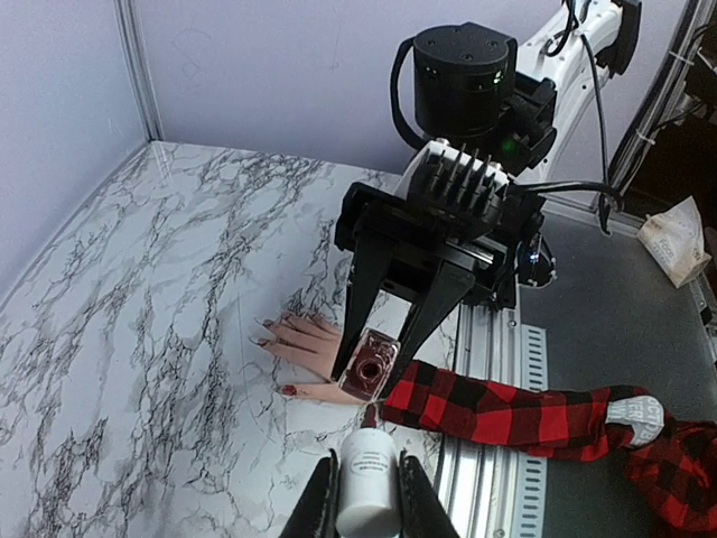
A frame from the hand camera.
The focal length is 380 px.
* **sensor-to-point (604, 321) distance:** 20 inches.
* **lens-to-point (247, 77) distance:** 25 inches.
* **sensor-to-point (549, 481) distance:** 14 inches.
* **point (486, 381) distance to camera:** 15 inches.
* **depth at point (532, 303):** 20 inches.
